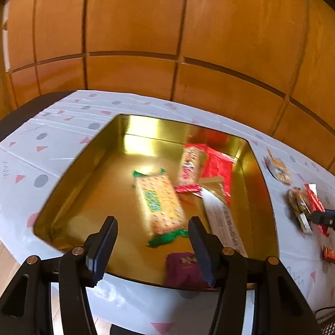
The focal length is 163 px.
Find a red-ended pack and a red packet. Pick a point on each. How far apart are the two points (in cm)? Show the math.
Red-ended pack: pixel (190, 166), depth: about 24.9 cm
Red packet: pixel (219, 166), depth: about 27.1 cm
Gap across the image: about 6.0 cm
Depth gap = 27.1 - 24.9 = 2.2 cm
Total distance = sqrt(gap across the image^2 + depth gap^2) = sqrt(6.0^2 + 2.2^2) = 6.4 cm
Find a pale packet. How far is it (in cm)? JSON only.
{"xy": [277, 168], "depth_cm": 26.9}
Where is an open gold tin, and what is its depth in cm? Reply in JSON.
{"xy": [71, 176], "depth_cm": 20.8}
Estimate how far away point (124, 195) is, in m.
0.23
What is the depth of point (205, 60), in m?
0.39
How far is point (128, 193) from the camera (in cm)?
23.8
